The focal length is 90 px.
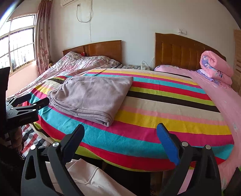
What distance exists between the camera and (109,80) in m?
0.376

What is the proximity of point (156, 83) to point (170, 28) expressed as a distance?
4.944 feet

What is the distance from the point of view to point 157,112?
0.274 meters

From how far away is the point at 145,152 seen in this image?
0.179 metres

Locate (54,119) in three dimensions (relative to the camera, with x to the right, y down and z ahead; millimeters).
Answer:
(-235, 68, 258)

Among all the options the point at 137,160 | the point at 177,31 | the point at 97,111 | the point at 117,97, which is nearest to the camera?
the point at 137,160

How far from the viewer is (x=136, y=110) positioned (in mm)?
286

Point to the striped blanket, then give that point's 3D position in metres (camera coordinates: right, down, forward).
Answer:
(165, 108), at (0.148, 0.030, 0.284)

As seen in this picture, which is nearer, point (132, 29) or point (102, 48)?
point (132, 29)

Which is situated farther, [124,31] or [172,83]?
[124,31]

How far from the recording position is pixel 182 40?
3.557 ft

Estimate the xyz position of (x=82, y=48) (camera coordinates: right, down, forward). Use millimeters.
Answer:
(-832, -1089, 1652)

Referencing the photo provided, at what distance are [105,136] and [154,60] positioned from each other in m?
1.609

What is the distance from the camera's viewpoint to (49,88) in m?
0.432

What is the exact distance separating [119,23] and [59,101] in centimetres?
173.4

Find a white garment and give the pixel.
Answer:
(93, 179)

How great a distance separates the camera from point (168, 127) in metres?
0.219

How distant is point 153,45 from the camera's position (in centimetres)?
137.7

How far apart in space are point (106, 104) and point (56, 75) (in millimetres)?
1441
